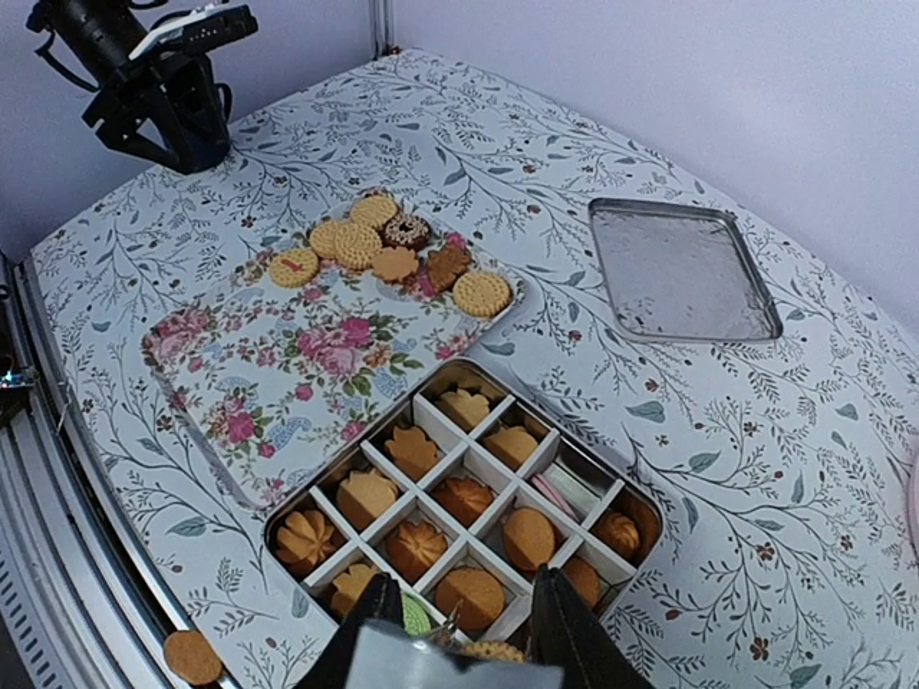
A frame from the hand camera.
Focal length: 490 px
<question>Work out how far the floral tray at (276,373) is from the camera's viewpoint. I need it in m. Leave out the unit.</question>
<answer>0.372</answer>
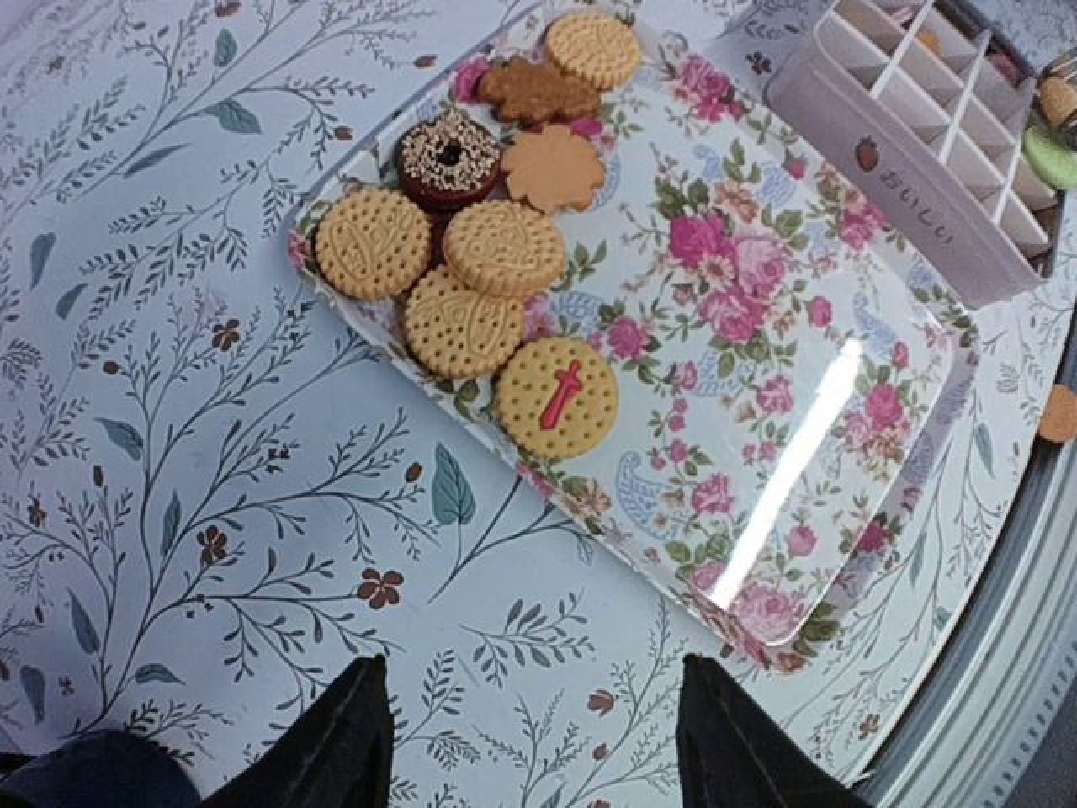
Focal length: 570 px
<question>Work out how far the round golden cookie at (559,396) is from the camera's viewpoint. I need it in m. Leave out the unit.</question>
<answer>0.224</answer>
